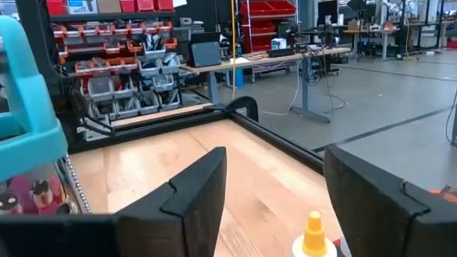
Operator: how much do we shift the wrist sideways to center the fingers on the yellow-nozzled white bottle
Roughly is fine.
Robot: Right by 3 centimeters
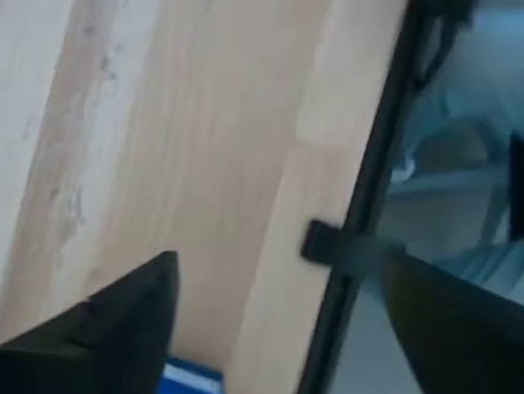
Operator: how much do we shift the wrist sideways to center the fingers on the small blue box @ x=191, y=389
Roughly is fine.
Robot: Left by 4 centimeters
